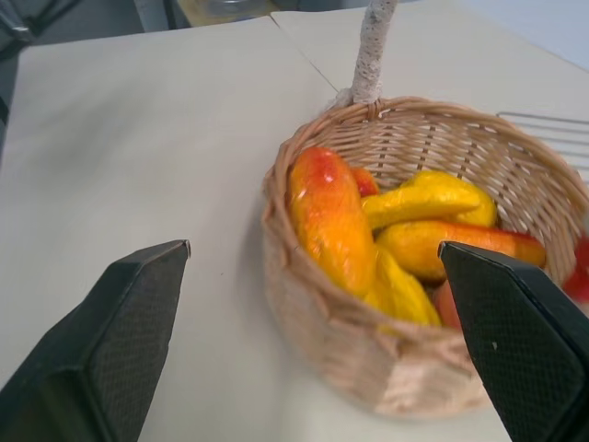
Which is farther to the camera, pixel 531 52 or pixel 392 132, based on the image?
pixel 531 52

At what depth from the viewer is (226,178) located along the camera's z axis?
1.156 ft

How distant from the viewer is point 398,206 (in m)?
0.245

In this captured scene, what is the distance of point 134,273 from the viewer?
0.070 meters

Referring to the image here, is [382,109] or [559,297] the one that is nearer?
[559,297]

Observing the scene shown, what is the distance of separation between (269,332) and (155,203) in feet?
0.552

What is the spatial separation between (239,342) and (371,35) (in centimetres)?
20.6

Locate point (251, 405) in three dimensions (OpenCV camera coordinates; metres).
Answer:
(-0.022, 0.108, 0.212)

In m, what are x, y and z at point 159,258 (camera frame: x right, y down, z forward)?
(-0.029, 0.008, 0.081)

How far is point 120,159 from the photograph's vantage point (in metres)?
0.376

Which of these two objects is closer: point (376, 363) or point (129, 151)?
point (376, 363)

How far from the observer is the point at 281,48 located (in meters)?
0.553

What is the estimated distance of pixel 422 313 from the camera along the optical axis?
190 millimetres

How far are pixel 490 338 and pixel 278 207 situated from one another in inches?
5.28

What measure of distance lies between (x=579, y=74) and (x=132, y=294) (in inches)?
25.89

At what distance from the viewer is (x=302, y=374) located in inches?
8.74

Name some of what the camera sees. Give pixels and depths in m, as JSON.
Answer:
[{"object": "mango", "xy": [330, 218], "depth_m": 0.203}]

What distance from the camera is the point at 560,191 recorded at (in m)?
0.230
